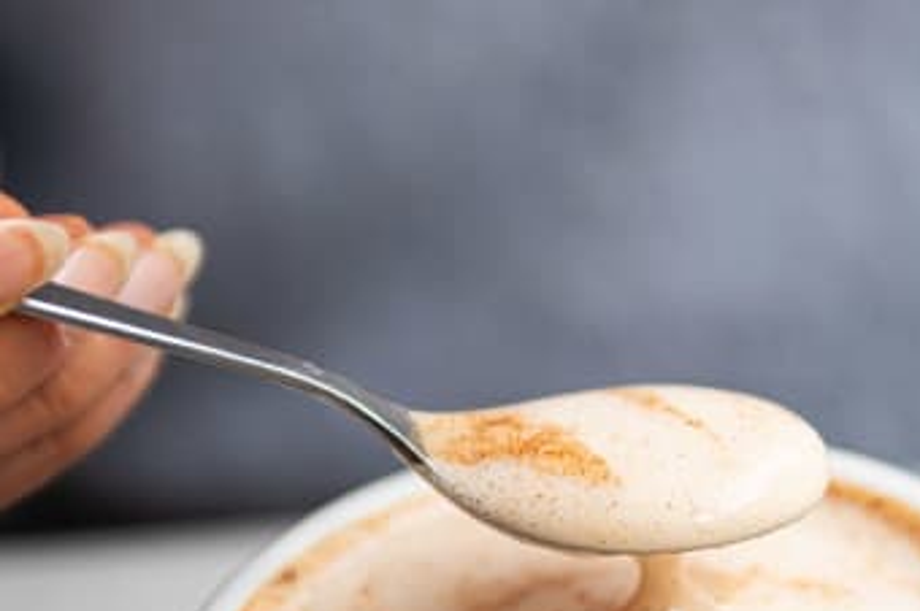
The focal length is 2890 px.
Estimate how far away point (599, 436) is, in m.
0.346
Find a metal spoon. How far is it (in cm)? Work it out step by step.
Position in the image: (545, 447)
Opposite edges: (20, 312), (810, 506)
Span in the image = √((810 - 20)² + (506 - 312)²) = 813 px
Physical span ≈ 9.7 cm
Depth = focal length · physical span / span in the image = 2890 · 9.7 / 813 = 34.5 cm
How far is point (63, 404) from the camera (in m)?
0.417
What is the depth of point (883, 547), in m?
0.363
